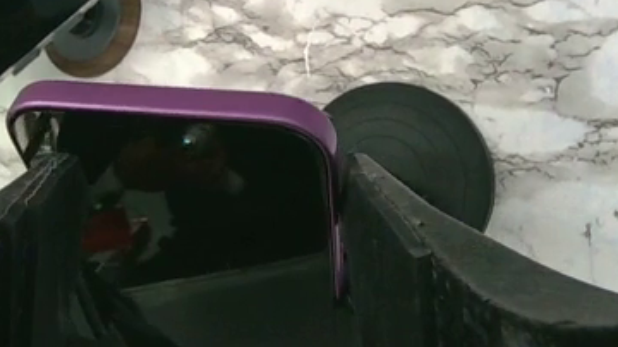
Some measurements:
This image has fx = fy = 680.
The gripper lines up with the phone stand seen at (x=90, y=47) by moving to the left.
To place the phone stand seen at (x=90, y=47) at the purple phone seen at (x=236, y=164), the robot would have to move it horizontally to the right in the image.
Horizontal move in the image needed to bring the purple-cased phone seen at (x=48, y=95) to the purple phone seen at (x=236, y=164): right.
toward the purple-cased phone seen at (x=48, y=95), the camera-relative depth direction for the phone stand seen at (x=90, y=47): closer
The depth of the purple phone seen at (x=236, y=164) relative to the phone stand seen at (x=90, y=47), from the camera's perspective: closer.
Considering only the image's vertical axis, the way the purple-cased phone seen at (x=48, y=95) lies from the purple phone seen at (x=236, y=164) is up.
